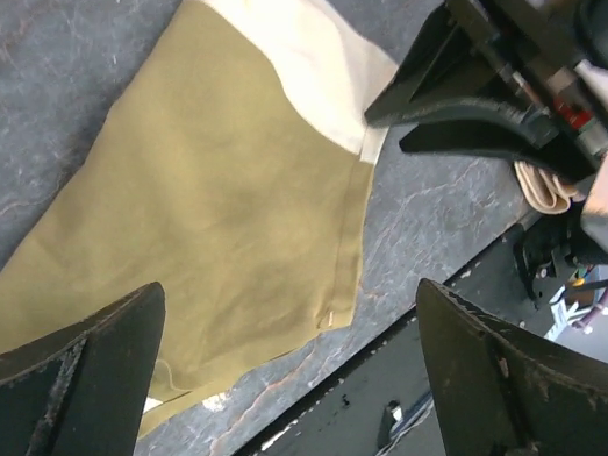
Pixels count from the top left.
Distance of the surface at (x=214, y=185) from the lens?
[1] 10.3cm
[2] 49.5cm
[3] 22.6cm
3
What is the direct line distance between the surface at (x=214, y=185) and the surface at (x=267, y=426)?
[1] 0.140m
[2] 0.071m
1
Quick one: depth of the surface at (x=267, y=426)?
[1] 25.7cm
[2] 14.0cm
1
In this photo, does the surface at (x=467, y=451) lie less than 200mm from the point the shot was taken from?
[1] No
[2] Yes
2
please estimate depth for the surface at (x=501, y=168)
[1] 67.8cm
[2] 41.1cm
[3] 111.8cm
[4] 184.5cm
2
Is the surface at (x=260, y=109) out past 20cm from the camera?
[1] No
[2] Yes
2
